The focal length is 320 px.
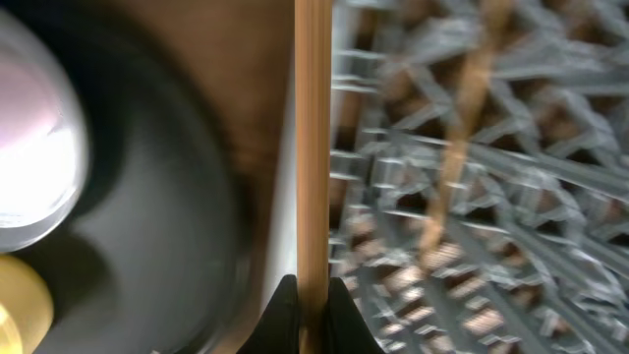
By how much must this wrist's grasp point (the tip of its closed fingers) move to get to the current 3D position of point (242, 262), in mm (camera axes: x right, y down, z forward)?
(-58, 37, 172)

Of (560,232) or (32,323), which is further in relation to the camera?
(32,323)

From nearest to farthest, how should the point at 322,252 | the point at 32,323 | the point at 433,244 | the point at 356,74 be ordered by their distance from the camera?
the point at 322,252
the point at 356,74
the point at 433,244
the point at 32,323

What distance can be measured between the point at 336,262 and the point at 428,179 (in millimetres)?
94

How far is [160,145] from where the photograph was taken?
24.6 centimetres

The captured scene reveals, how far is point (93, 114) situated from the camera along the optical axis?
242 mm

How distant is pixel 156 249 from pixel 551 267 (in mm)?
289

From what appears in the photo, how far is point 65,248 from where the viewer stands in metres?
0.273

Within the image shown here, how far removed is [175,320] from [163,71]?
21.4 centimetres

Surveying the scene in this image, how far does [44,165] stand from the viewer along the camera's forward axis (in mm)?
251

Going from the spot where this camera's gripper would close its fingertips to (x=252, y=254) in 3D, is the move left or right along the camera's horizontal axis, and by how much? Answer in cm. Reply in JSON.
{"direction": "left", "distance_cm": 5.0}

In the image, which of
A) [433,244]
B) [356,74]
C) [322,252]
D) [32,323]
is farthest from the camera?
[32,323]

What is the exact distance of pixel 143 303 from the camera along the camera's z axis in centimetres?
28.4

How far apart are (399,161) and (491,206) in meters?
0.077

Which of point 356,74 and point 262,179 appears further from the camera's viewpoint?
point 262,179

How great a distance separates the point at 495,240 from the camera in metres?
0.238

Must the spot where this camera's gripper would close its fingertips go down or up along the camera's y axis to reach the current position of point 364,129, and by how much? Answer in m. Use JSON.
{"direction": "up", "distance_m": 0.069}

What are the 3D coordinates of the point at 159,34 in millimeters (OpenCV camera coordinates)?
(-110, -102, 229)

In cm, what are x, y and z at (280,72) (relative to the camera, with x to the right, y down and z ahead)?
(-2.3, -7.5, 23.1)

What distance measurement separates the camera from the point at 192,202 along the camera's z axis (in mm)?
256

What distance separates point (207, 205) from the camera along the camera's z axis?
0.256m

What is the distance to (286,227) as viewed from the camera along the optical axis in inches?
10.19

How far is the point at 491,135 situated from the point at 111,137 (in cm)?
28.4

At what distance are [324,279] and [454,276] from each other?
0.213 meters

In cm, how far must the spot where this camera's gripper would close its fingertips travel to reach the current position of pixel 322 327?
1.5

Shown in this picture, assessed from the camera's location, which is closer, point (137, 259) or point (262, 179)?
point (262, 179)

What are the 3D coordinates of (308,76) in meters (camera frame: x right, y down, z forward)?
(-0.001, -0.023, 0.074)
